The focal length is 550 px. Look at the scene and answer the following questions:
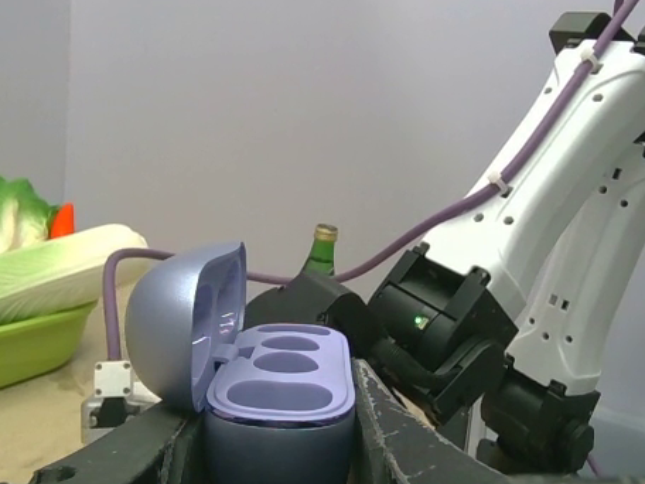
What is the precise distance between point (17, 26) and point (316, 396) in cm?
88.1

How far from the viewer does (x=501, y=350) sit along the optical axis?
309 millimetres

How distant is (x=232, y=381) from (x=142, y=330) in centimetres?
2.2

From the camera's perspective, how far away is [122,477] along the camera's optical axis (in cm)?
6.5

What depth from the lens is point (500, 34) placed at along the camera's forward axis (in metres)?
0.69

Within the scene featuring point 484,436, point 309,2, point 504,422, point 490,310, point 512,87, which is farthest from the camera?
point 309,2

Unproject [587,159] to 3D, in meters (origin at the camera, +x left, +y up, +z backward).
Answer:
(-0.163, 0.050, -0.342)

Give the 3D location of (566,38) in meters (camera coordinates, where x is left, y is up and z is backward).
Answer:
(-0.165, 0.136, -0.381)

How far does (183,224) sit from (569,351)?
2.081ft

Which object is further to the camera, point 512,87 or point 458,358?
point 512,87

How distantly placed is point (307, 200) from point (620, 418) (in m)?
0.52

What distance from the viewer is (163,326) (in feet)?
0.33

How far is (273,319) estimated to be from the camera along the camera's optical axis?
0.27 meters

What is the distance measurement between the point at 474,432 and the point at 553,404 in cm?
23.0

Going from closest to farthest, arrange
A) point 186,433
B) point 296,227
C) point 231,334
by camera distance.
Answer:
point 186,433 < point 231,334 < point 296,227

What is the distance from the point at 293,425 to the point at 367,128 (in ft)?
2.27

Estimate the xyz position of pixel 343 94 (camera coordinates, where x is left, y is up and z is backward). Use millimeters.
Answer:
(-28, 200, -767)

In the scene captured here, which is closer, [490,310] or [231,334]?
[231,334]

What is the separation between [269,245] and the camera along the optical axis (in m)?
0.84

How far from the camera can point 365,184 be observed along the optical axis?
0.78 meters

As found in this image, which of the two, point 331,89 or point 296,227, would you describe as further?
point 296,227

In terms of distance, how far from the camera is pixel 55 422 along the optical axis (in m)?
0.50

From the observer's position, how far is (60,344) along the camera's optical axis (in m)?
0.56
